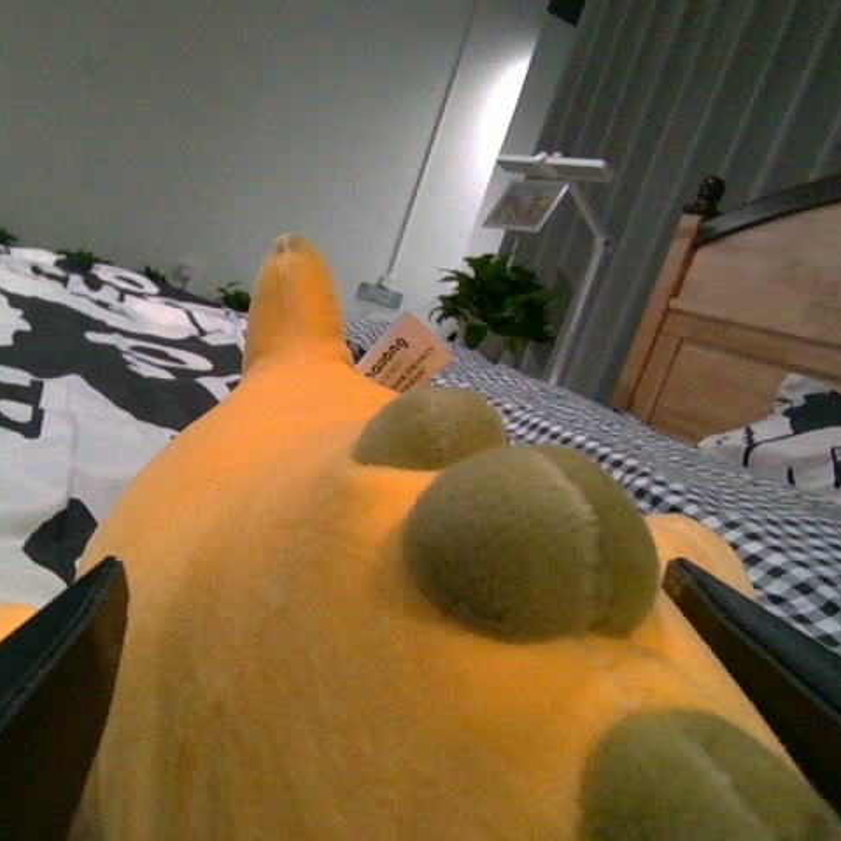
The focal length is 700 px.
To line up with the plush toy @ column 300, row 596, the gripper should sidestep left.
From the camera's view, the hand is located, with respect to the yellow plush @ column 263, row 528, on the right.
